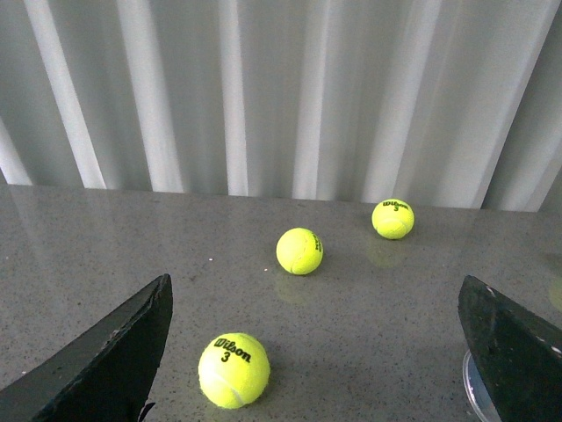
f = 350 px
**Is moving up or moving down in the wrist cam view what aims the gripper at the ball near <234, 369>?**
down

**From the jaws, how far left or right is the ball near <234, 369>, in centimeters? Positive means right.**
-5.0

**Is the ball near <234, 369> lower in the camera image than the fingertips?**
yes

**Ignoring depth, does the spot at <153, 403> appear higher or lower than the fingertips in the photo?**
lower

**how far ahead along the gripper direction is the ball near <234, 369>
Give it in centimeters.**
12.5

